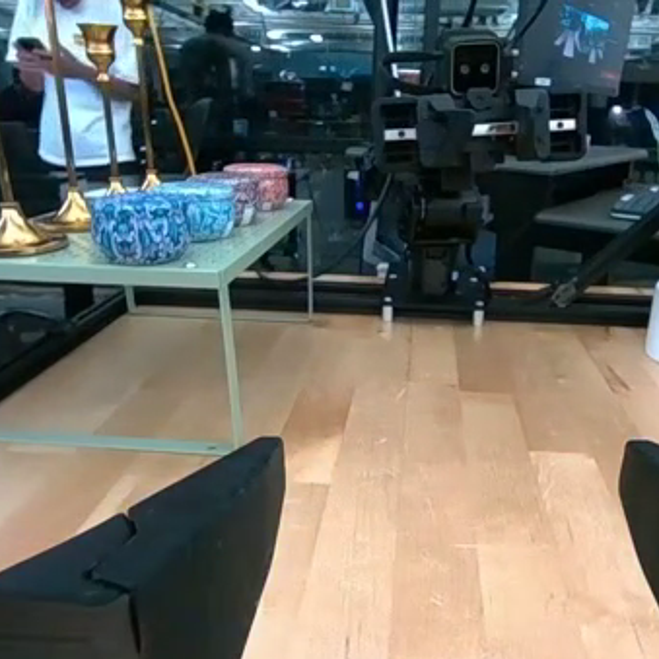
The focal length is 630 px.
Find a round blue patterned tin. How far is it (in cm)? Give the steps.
Position in the image: (138, 216)
Edges: (92, 228), (187, 228)
Apparent span = 187 - 92 = 95 px
Physical span ≈ 5.9 cm
Distance from the camera = focal length · physical span / apparent span = 630 · 5.9 / 95 = 39.1 cm
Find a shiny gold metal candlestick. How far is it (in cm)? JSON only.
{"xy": [12, 240], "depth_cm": 42.5}
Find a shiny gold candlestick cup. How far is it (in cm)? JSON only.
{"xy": [100, 32], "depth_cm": 52.8}
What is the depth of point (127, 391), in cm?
54.3
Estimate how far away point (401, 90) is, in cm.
57.7
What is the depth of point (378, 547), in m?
0.363
